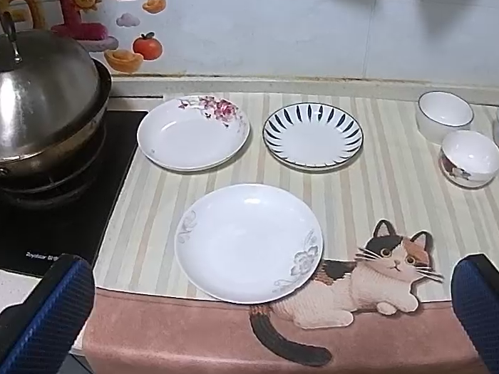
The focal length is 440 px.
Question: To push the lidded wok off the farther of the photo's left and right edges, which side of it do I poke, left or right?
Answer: left

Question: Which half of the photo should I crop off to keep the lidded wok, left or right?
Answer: right

